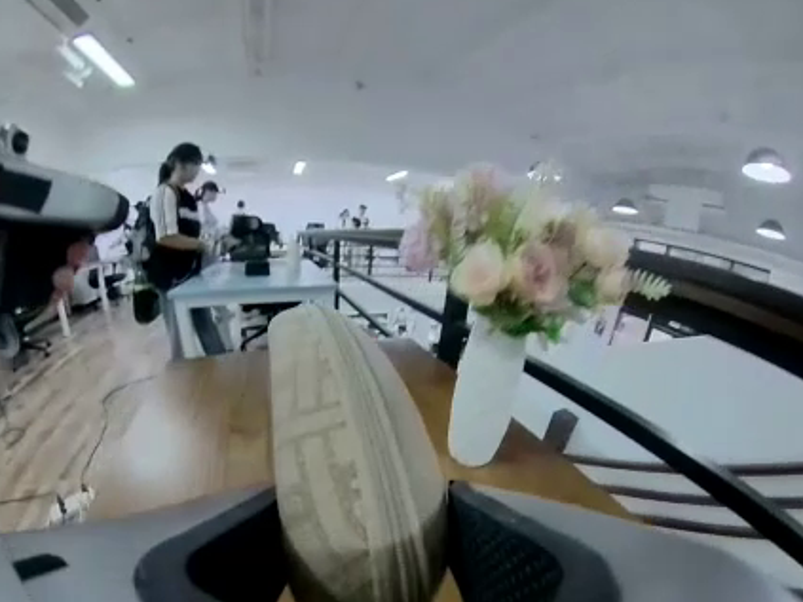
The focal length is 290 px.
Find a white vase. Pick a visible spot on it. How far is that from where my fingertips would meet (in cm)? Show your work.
Where the fingertips would meet: pixel (359, 476), depth ≈ 10.7 cm
White vase: pixel (488, 390), depth ≈ 29.9 cm
Forward = object depth - fingertip depth = 29.9 - 10.7 = 19.2 cm
Right of the fingertips ≈ 12.9 cm
Down from the fingertips ≈ 0.0 cm
Total distance = √(forward² + right² + down²) = √(19.2² + 12.9² + 0.0²) = 23.1 cm
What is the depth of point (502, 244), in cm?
19.8
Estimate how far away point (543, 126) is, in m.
3.390
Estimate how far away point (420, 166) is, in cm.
402.6
